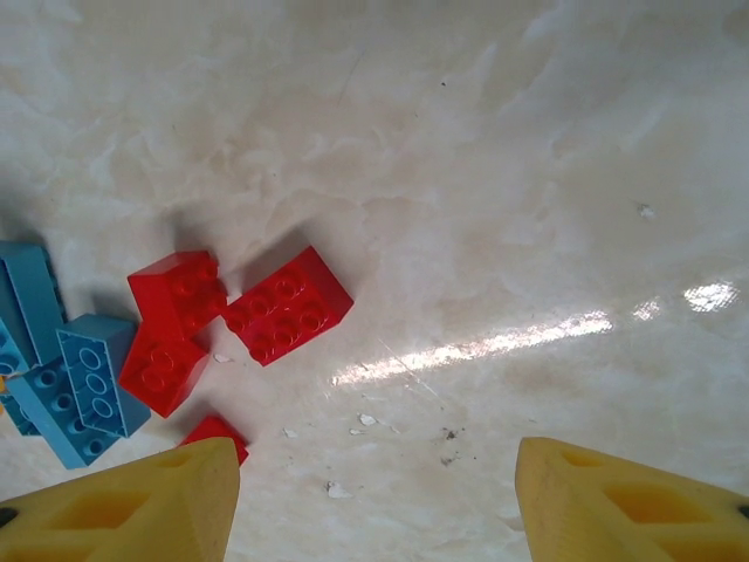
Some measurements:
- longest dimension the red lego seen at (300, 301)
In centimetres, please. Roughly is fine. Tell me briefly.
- Around 5 centimetres long.
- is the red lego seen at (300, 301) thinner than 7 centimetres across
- Yes.
